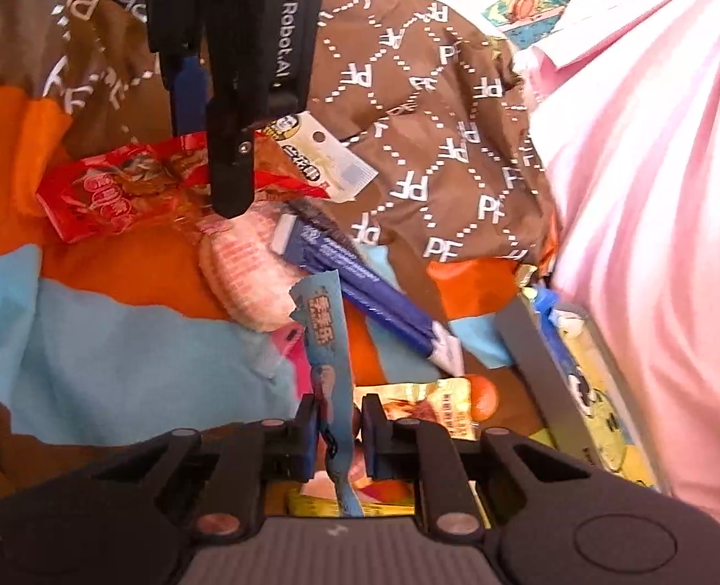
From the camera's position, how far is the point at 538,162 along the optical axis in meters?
0.48

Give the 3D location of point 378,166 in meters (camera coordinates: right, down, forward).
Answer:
(0.017, -0.108, 0.339)

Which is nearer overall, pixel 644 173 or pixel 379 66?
pixel 379 66

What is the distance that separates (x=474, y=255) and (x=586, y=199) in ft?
0.87

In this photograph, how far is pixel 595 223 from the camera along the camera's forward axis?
518 millimetres

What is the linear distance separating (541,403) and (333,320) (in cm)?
27.8

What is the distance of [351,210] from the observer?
12.60 inches

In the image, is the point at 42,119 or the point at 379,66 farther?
the point at 379,66

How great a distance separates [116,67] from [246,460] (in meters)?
0.22

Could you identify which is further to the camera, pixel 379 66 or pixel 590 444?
pixel 379 66

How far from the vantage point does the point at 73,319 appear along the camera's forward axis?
0.401 ft

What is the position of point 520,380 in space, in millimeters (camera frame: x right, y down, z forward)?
(148, 79, 349)

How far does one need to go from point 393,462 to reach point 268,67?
0.11m

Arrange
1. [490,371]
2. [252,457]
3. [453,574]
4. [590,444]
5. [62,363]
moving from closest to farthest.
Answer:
[453,574]
[252,457]
[62,363]
[590,444]
[490,371]

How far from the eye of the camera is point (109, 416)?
0.12 metres

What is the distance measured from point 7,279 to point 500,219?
40.6 cm

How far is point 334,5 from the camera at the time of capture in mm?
330

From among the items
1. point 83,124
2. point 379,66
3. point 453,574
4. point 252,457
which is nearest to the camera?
point 453,574

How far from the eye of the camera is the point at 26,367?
9.8cm

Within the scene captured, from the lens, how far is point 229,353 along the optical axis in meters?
0.18

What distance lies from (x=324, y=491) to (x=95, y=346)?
0.11 m

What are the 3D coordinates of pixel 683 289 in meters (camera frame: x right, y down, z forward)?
(0.463, -0.009, 0.447)

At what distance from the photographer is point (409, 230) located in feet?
1.22
